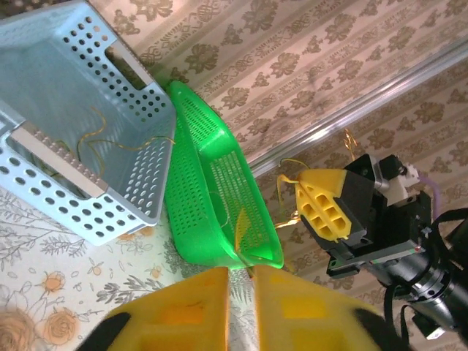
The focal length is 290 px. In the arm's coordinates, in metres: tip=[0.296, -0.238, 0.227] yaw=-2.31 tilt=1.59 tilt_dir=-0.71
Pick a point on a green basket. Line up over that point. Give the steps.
Green basket: pixel (200, 186)
Going straight down, the gripper lands: below the image
Offset right in the image ≈ 0.062 m
Offset up in the image ≈ 0.304 m
Image right, in the arm's axes = (cos(yaw), sin(yaw)) = (cos(-2.31), sin(-2.31)) = (-0.674, -0.739)
Image up, in the arm's axes = (-sin(yaw), cos(yaw)) = (0.739, -0.674)
Move = offset right × image right + offset up × image up = 0.062 × (-0.674, -0.739) + 0.304 × (0.739, -0.674) = (0.183, -0.251) m
Goal = tip + move = (0.296, -0.238) + (0.183, -0.251) = (0.479, -0.489) m
Distance to move = √(0.183² + (-0.251)²) = 0.311 m
Lined up to begin with (within 0.02 m)? 0.311 ≥ 0.02, so no
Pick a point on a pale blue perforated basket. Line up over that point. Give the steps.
Pale blue perforated basket: pixel (59, 74)
Going straight down, the gripper lands: below the image
Offset right in the image ≈ -0.175 m
Offset up in the image ≈ 0.352 m
Image right, in the arm's axes = (cos(yaw), sin(yaw)) = (cos(-2.31), sin(-2.31)) = (-0.674, -0.739)
Image up, in the arm's axes = (-sin(yaw), cos(yaw)) = (0.739, -0.674)
Move = offset right × image right + offset up × image up = -0.175 × (-0.674, -0.739) + 0.352 × (0.739, -0.674) = (0.378, -0.108) m
Goal = tip + move = (0.296, -0.238) + (0.378, -0.108) = (0.674, -0.346) m
Distance to move = √(0.378² + (-0.108)²) = 0.393 m
Lined up to begin with (within 0.02 m)? 0.393 ≥ 0.02, so no
